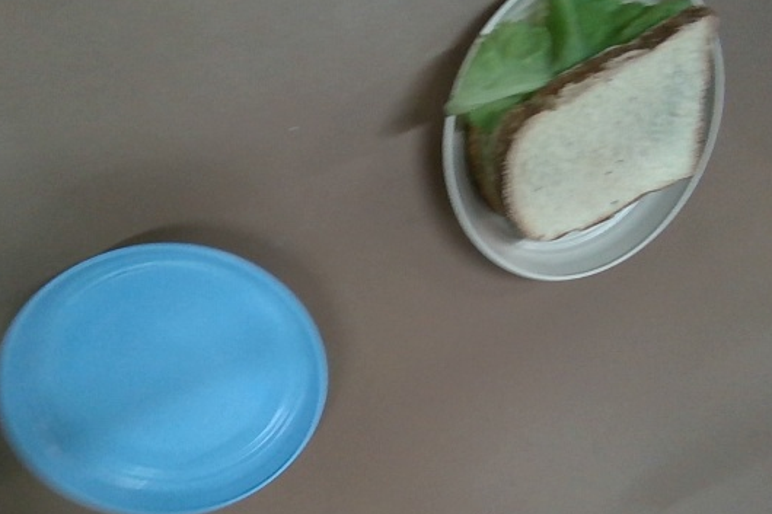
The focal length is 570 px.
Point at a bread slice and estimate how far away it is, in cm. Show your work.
Position in the image: (612, 131)
Endpoints: (485, 198), (709, 80)
Size in the image = sqrt((709 - 485)^2 + (198 - 80)^2) = 253 px
Real size: about 15.0 cm
Depth = focal length * real size / size in the image = 570 * 15.0 / 253 = 33.8 cm
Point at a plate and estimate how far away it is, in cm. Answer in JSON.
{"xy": [159, 385], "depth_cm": 37.6}
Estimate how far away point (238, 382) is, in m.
0.389
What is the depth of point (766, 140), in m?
0.429
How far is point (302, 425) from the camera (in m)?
0.404
